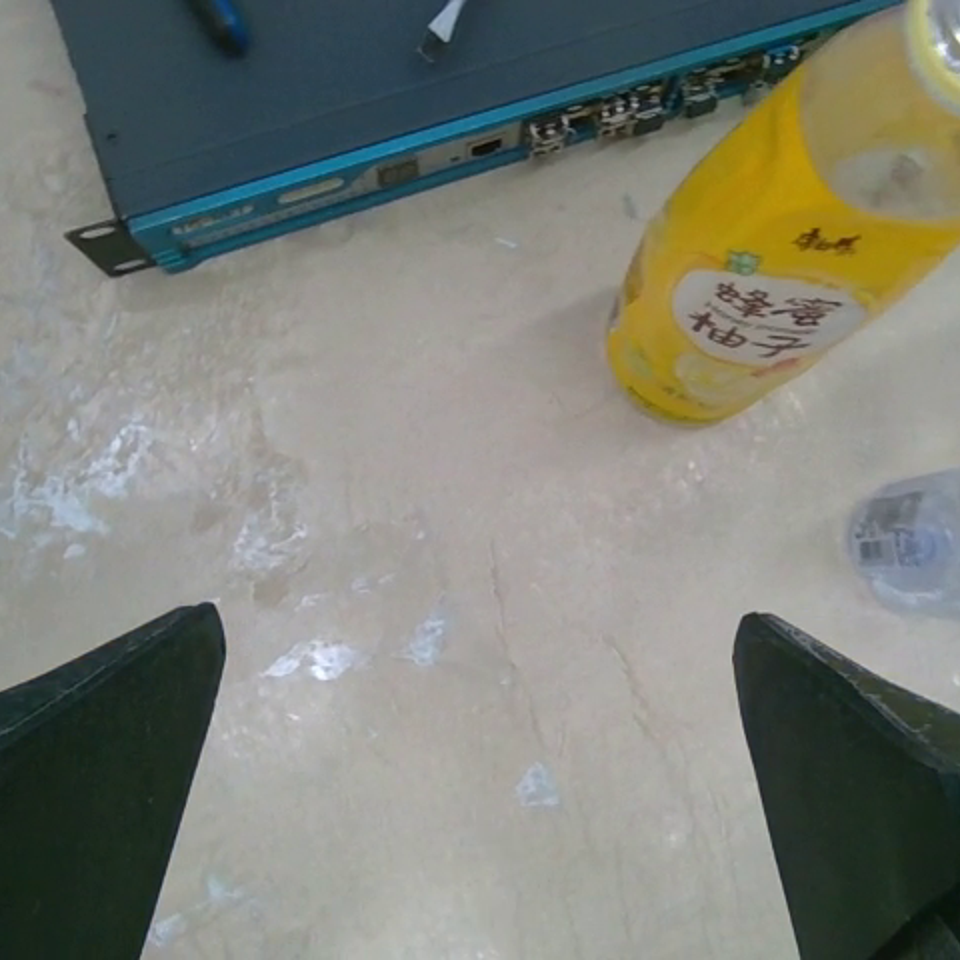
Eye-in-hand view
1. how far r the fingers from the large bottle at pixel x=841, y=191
Around 4.6 inches to the large bottle at pixel x=841, y=191.
